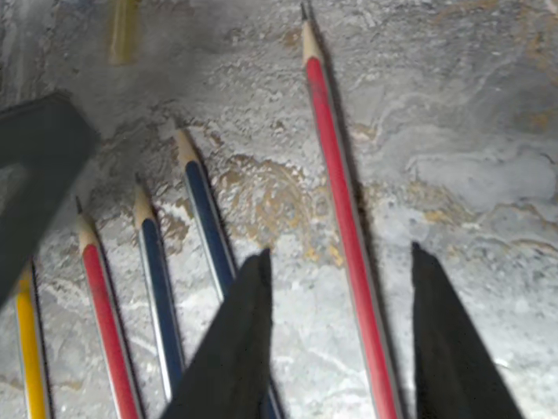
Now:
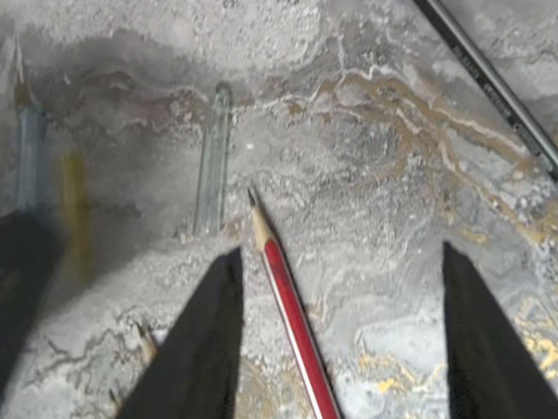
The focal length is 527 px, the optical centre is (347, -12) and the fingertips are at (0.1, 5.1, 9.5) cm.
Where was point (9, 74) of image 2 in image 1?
out of view
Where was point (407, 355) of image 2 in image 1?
[463, 191]
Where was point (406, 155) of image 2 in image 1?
out of view
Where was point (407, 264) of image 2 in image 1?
[481, 101]
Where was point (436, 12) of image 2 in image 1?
out of view
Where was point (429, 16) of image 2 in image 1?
out of view
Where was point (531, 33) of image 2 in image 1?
out of view
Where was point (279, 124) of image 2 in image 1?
out of view
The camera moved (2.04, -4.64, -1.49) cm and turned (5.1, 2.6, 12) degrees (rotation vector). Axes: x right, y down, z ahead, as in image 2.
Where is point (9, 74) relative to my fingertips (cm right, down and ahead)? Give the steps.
Match in image 1: out of view, so can't triangulate
Depth by eye ≈ 26.0 cm
Right of the camera ≈ -16.6 cm
Down from the camera ≈ 4.0 cm
From the fingertips = (right, down, depth) - fingertips = (-16.6, 4.0, 26.0) - (0.1, 5.1, 9.5) = (-16.7, -1.1, 16.5) cm
Is that point where the fingertips would close? no
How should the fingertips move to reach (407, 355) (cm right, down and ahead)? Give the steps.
Match in image 1: (463, 191)
Lens distortion: small, but non-square pixels can throw off triangulation
Depth by eye ≈ 16.5 cm
Right of the camera ≈ 1.9 cm
Down from the camera ≈ 10.8 cm
From the fingertips = (right, down, depth) - fingertips = (1.9, 10.8, 16.5) - (0.1, 5.1, 9.5) = (1.8, 5.7, 7.0) cm
Is that point where the fingertips would close? no
